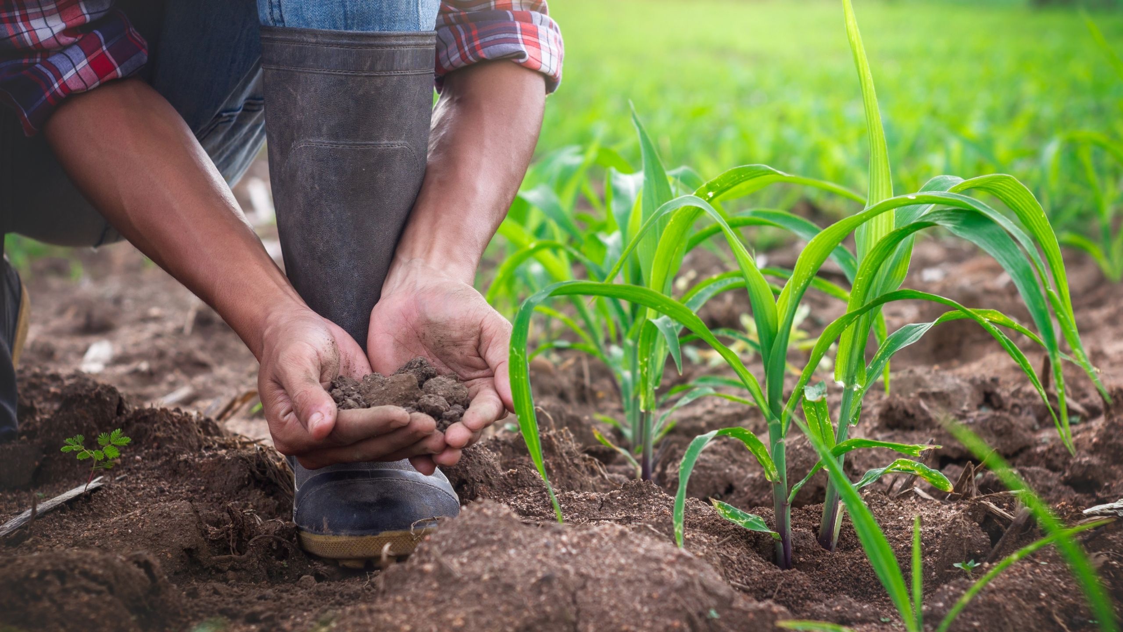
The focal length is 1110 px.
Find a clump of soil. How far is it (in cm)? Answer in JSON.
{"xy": [407, 391], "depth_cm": 71.4}
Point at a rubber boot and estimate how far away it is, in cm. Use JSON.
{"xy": [352, 243], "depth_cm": 81.0}
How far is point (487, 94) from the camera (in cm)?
90.0
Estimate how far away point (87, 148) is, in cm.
76.9
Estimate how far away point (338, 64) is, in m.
0.78
